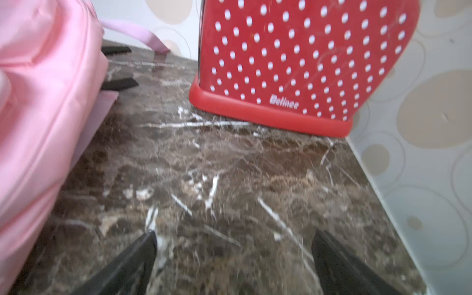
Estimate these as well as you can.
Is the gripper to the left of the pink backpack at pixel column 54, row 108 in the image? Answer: No.
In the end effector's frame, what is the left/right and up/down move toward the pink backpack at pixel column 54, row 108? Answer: 14.8 cm left / 5.4 cm up.
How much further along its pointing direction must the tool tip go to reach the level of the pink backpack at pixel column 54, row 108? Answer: Around 7.0 cm.
